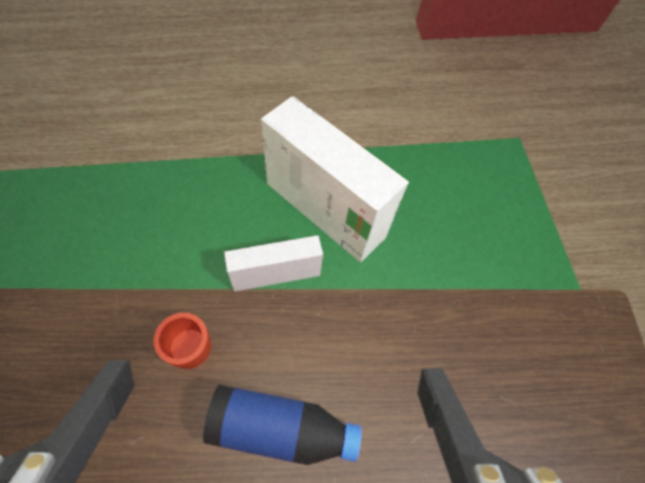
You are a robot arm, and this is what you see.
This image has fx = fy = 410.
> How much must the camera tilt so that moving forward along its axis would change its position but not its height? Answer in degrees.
61 degrees.
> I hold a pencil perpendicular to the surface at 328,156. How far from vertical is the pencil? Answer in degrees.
0 degrees.
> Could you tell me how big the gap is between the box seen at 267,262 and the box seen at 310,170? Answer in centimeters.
3.2 centimetres.
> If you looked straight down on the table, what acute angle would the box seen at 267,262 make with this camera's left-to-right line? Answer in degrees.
13 degrees.
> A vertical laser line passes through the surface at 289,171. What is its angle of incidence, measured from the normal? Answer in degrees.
90 degrees.
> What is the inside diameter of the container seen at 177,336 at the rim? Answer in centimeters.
4.0 centimetres.
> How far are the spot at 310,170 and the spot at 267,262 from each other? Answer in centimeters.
10.0 centimetres.
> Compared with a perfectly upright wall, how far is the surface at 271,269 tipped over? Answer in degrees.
1 degree.
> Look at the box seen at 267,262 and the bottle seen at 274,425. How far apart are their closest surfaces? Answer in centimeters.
10.2 centimetres.
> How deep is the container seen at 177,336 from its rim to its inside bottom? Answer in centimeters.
3.3 centimetres.
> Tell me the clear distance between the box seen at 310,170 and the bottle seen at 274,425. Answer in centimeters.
16.4 centimetres.
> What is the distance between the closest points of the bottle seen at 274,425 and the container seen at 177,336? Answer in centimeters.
3.2 centimetres.
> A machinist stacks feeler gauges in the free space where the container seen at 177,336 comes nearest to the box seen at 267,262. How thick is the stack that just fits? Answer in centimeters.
4.9 centimetres.
